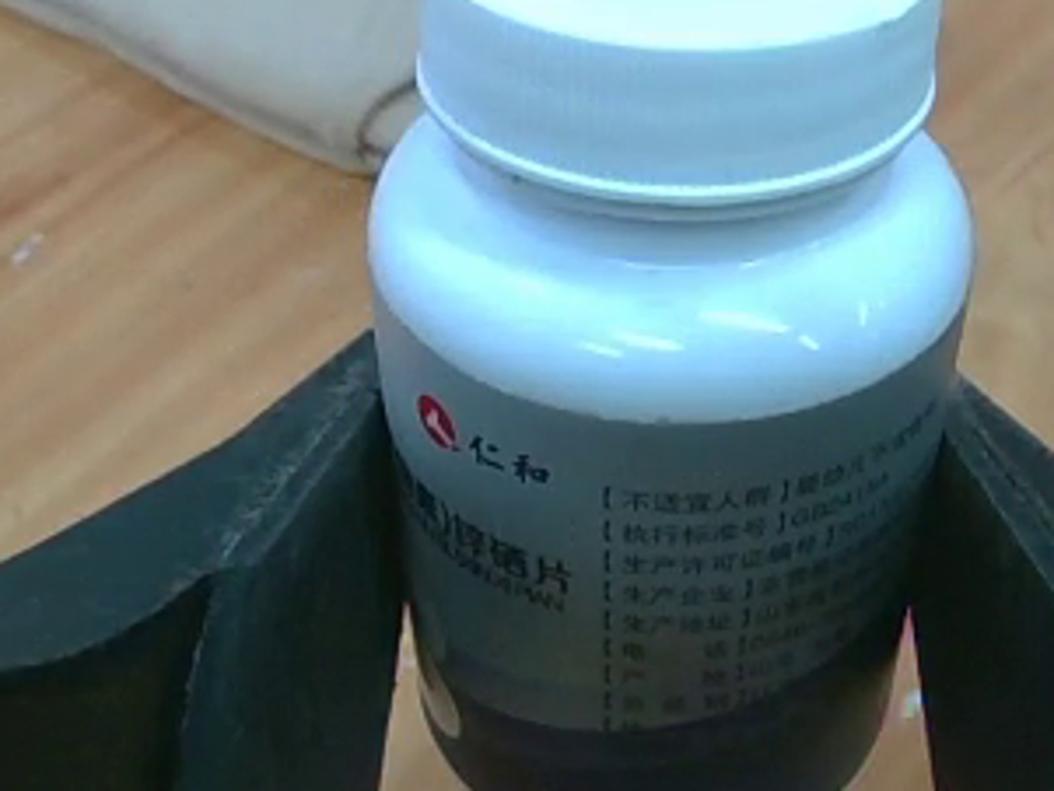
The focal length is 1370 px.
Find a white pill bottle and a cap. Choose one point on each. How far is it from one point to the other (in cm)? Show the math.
White pill bottle: pixel (674, 232), depth ≈ 9.4 cm
Cap: pixel (674, 22), depth ≈ 8.7 cm
Difference across the image ≈ 1.3 cm
Depth difference = 9.4 − 8.7 = 0.7 cm
Straight-line distance = √(difference across the image² + depth difference²) = √(1.3² + 0.7²) = 1.5 cm
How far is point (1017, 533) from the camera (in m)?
0.098
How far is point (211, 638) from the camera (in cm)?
7.8
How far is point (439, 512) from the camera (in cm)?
11.0
